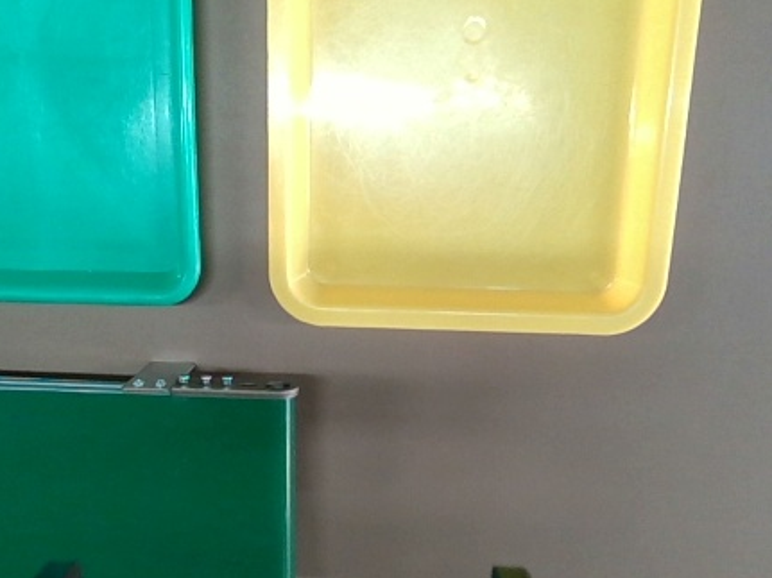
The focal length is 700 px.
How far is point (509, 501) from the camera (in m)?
0.525
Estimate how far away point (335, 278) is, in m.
0.496
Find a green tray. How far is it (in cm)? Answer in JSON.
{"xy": [6, 38], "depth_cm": 47.4}
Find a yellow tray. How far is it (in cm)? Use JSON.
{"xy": [484, 56], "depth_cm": 45.4}
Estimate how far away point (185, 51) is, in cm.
45.1
